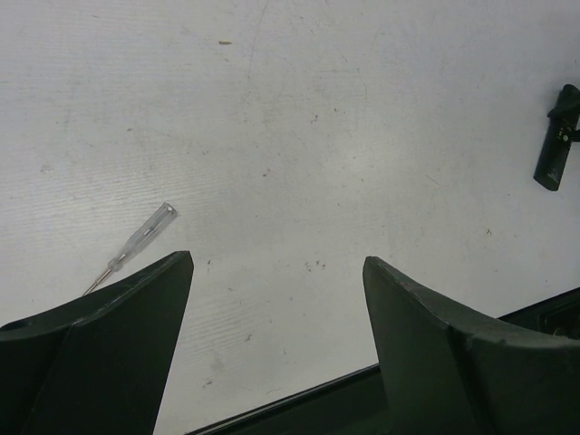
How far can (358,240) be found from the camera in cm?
37.4

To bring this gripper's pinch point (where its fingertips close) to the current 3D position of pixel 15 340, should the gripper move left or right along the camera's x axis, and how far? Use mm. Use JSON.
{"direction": "left", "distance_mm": 40}

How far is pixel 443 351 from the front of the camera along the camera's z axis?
0.238 ft

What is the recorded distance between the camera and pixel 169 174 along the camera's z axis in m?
0.313

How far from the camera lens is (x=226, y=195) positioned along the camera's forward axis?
0.329 m

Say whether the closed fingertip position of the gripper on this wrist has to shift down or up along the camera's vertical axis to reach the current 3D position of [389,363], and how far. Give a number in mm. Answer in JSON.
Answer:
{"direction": "down", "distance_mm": 28}

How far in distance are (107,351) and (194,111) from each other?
0.277 m

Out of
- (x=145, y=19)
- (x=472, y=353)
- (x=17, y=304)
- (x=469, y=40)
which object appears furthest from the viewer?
(x=469, y=40)

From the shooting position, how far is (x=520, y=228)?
45.9cm

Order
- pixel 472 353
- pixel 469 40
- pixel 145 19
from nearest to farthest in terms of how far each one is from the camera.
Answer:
1. pixel 472 353
2. pixel 145 19
3. pixel 469 40

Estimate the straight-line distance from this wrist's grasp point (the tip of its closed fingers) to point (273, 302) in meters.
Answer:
0.199

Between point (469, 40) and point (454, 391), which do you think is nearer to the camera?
point (454, 391)

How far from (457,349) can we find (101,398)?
0.078 meters

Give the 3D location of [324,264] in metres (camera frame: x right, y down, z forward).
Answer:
(0.037, 0.043, 0.359)

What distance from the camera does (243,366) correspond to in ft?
1.068

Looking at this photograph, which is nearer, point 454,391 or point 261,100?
point 454,391

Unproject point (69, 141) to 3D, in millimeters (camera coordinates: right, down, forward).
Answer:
(-178, -65, 287)

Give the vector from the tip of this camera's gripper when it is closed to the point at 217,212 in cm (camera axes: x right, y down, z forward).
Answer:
(-5.9, -2.5, 17.6)

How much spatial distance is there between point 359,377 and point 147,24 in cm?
39.4

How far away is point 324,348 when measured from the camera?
0.354 m

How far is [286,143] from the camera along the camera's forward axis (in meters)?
0.353

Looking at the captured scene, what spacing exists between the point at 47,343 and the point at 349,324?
331mm

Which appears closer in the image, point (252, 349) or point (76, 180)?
point (76, 180)

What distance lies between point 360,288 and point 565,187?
0.357m

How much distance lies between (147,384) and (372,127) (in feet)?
1.142

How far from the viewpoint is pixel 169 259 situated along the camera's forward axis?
0.435 feet

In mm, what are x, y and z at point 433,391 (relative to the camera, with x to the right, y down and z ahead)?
(32, 37, 77)
